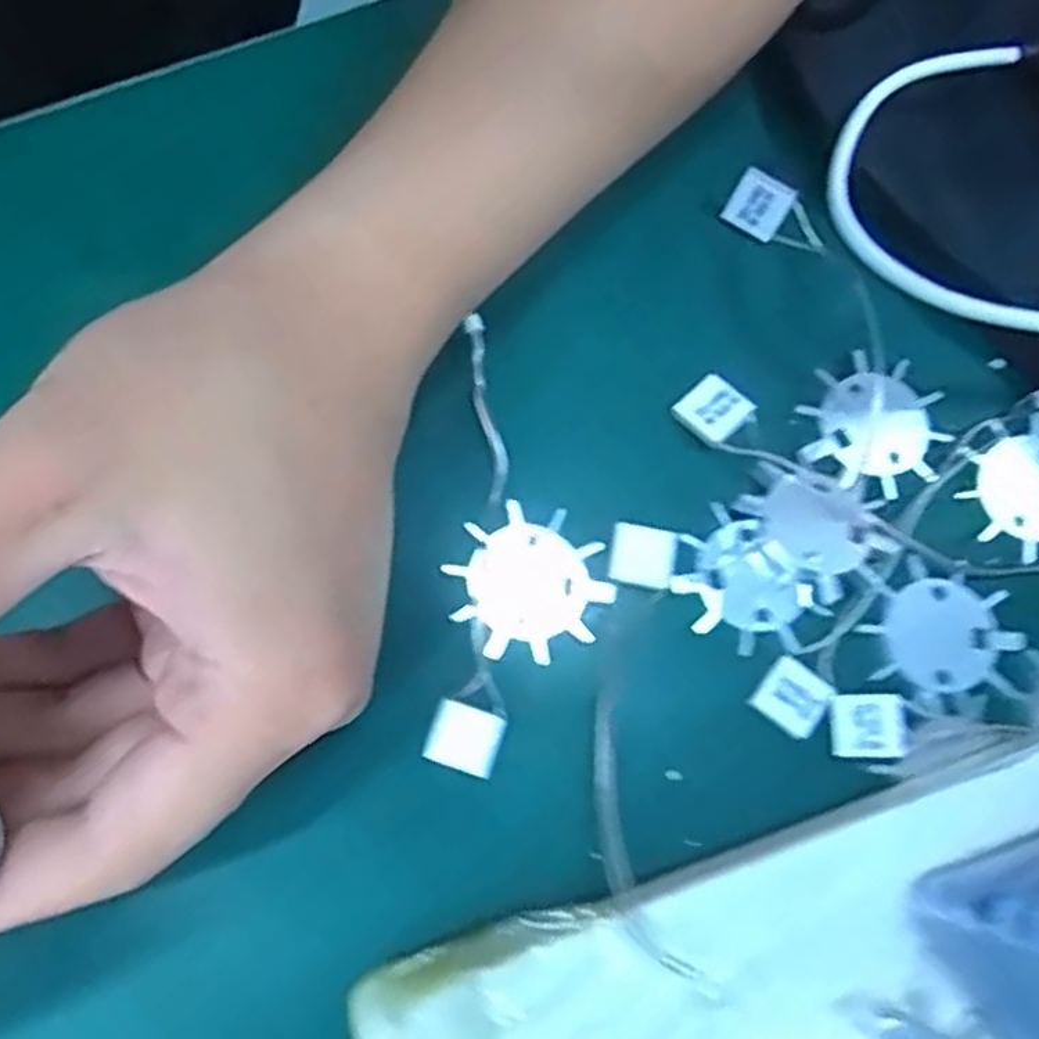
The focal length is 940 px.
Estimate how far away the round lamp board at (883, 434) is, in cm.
25.6
